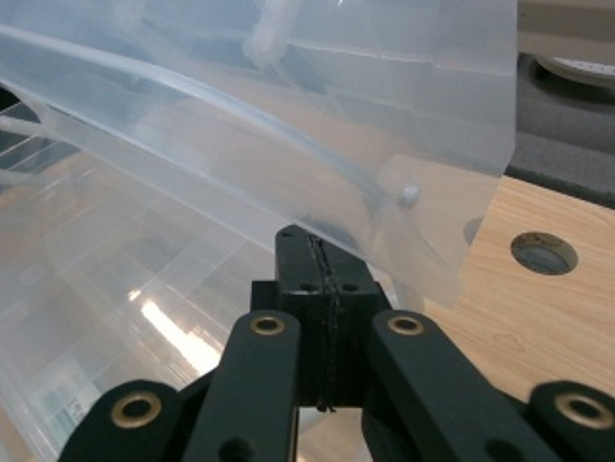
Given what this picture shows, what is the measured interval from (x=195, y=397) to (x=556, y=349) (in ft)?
1.030

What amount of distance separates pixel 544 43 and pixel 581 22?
92 mm

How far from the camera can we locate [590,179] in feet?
4.278

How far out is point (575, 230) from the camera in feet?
1.266

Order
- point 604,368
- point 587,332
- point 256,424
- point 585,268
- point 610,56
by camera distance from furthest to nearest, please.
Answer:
point 610,56, point 585,268, point 587,332, point 604,368, point 256,424

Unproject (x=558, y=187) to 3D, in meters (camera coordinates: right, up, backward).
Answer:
(0.738, 0.128, -1.293)

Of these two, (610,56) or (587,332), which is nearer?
(587,332)

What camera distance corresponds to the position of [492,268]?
362 mm

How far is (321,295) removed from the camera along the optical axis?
0.083 m

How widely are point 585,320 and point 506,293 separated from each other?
53 mm

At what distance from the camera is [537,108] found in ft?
5.259

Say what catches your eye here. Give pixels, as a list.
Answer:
- raised lid (271, 87)

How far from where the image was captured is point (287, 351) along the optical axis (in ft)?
0.221

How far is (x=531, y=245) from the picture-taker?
0.377 meters

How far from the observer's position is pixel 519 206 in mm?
412

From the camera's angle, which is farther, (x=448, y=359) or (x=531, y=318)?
(x=531, y=318)

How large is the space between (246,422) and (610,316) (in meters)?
0.355

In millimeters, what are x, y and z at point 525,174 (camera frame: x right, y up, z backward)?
(672, 176, -1348)
